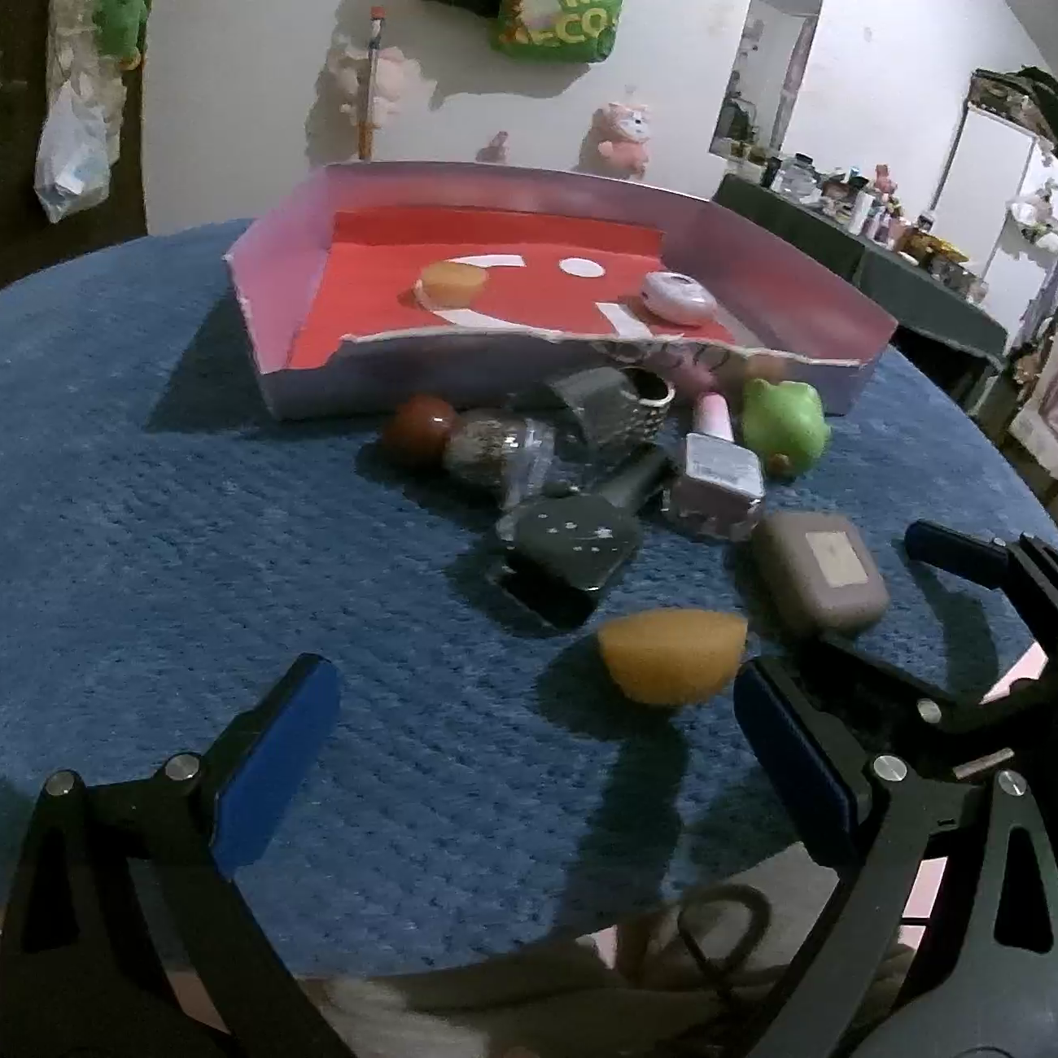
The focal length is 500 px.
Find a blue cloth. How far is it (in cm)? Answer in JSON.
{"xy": [125, 553], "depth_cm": 12.3}
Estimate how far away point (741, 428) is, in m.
0.210
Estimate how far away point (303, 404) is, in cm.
16.8
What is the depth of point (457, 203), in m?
0.315
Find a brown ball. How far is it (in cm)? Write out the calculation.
Pixel: (415, 439)
Edge pixels: (404, 465), (432, 395)
Apparent size = sqrt((432 - 404)**2 + (465 - 395)**2) = 75 px
True size ~ 2.5 cm
Distance = focal length * true size / apparent size = 500 * 2.5 / 75 = 16.7 cm
